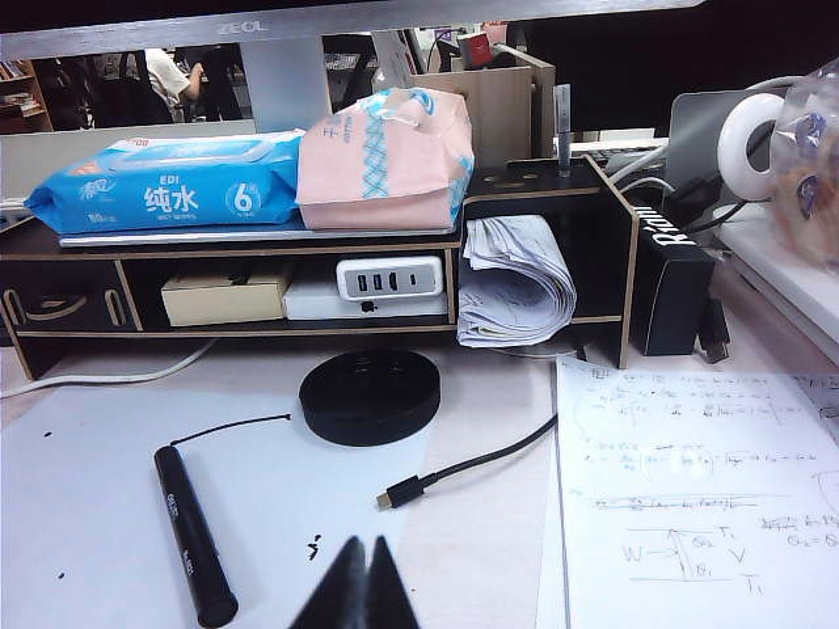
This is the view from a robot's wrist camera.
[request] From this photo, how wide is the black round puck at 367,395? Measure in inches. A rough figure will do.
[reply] 4 in
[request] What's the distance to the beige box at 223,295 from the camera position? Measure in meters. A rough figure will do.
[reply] 0.45 m
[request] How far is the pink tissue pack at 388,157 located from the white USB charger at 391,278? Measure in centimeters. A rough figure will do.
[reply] 8 cm
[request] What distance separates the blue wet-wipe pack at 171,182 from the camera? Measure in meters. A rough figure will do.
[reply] 0.42 m
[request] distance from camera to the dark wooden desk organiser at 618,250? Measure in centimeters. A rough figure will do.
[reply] 44 cm
